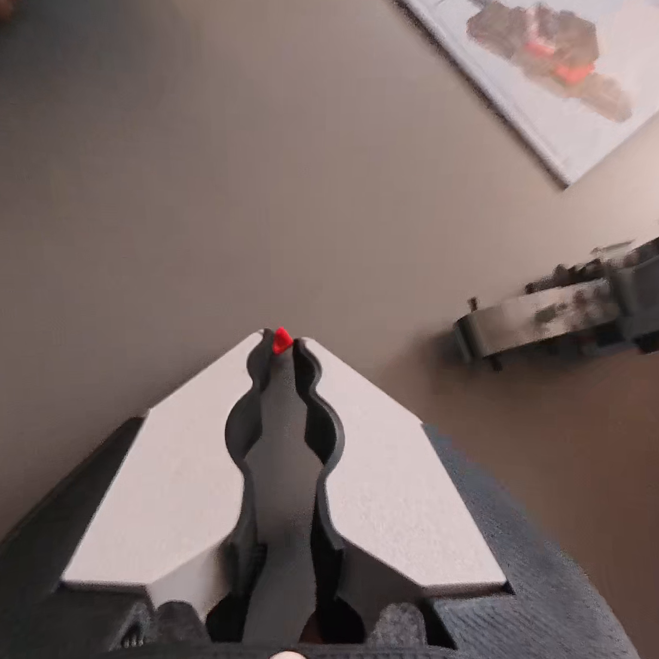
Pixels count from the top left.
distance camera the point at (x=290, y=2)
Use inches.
7.8
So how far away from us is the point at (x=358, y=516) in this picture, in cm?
7.2
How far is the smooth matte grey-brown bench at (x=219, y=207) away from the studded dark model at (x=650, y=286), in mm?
153
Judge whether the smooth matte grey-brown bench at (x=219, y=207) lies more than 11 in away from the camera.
No.
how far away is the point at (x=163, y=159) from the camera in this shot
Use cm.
16.8
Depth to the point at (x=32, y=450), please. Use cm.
13.1
